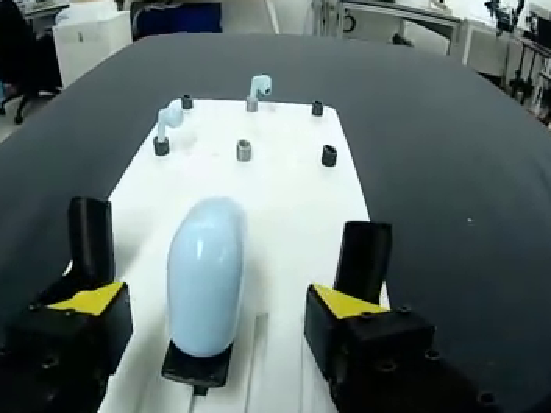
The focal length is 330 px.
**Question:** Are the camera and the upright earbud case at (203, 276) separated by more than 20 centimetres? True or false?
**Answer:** false

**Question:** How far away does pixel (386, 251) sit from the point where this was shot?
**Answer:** about 12.8 centimetres

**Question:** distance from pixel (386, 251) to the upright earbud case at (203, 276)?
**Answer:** about 7.4 centimetres

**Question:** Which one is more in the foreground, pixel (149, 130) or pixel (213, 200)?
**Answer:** pixel (213, 200)

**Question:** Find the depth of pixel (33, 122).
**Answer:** about 27.6 centimetres

